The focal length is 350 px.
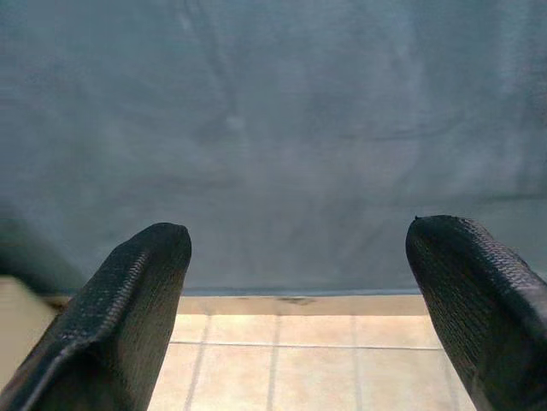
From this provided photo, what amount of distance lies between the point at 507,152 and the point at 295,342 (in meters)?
0.60

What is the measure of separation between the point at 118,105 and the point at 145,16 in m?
0.14

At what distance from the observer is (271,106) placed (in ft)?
1.59

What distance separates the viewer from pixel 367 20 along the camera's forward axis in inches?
15.61

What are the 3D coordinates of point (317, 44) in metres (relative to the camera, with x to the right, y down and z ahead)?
(0.050, -0.193, 0.421)

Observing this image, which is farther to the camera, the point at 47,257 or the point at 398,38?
the point at 47,257

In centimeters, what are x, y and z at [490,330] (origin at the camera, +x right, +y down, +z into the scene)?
(4.0, 2.4, 6.5)

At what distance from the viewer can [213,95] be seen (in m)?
0.48

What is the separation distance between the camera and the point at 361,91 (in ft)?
1.49

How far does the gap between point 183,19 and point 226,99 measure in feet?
0.36

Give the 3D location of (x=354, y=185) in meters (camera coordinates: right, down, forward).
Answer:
(0.127, -0.031, 0.567)

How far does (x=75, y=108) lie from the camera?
52.1cm

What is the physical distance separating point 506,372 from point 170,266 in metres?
0.07

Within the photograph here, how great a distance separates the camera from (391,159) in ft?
1.72

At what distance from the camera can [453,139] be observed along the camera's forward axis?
489 mm

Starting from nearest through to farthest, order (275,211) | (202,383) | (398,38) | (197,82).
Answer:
(398,38) → (197,82) → (275,211) → (202,383)

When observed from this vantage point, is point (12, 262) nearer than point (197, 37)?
No

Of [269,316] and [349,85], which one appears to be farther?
[269,316]

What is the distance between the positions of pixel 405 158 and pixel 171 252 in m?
0.49

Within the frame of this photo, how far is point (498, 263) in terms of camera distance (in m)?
0.07

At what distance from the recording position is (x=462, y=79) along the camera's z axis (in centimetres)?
43.0

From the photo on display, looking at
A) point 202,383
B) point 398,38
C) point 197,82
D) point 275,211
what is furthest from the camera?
point 202,383

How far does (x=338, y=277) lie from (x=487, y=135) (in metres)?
0.43
